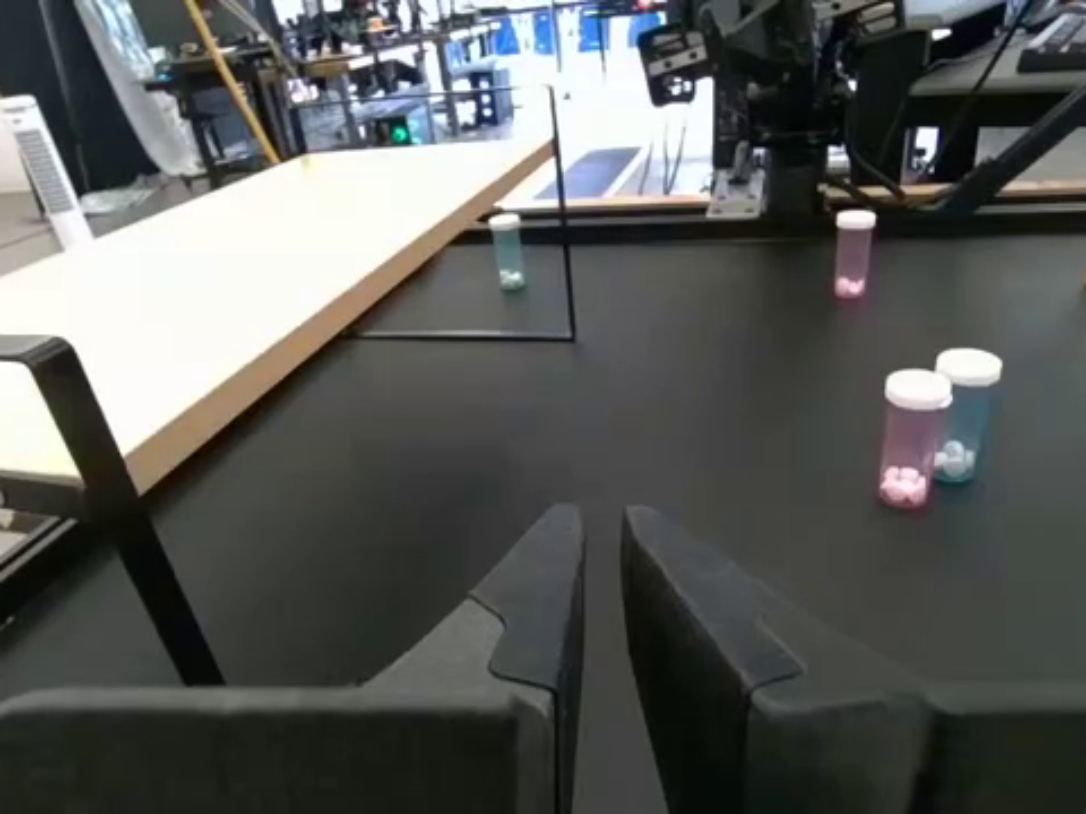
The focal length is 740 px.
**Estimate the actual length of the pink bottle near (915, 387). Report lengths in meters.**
0.067 meters.

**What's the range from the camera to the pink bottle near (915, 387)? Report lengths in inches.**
12.8 inches.

